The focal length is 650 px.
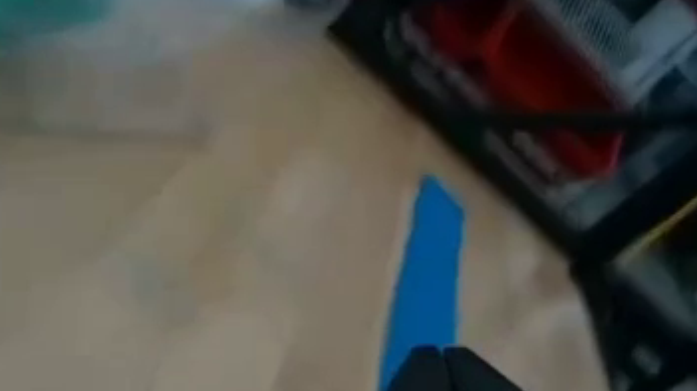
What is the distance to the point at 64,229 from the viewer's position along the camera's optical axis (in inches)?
9.81

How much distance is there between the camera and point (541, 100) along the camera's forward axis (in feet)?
7.048

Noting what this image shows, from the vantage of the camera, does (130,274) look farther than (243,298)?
No

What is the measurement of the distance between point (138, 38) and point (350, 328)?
0.554 ft

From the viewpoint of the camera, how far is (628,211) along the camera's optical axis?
0.711 m

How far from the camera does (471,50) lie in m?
2.104

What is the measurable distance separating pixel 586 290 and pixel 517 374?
0.297 m

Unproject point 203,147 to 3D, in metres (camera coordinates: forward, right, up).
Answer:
(0.354, -0.077, 0.025)

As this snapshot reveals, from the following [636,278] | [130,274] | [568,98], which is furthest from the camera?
[568,98]

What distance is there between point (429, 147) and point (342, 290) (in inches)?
12.48

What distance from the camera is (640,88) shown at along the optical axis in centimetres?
227.8

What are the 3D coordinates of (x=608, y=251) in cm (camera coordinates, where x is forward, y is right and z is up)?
(73.1, 30.3, -6.5)

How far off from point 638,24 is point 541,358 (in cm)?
213.8

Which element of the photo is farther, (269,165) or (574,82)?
(574,82)

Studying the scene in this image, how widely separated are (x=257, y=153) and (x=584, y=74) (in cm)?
208.4

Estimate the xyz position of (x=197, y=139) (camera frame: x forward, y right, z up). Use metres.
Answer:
(0.356, -0.081, 0.029)

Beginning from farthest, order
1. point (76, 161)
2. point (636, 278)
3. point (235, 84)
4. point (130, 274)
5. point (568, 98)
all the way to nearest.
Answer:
1. point (568, 98)
2. point (636, 278)
3. point (235, 84)
4. point (76, 161)
5. point (130, 274)

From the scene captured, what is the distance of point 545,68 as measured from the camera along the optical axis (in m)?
2.207

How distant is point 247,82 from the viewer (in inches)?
17.55

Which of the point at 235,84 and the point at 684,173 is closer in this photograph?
the point at 235,84

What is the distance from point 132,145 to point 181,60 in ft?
0.360

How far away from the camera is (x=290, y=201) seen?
379 millimetres

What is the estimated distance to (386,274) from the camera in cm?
39.8
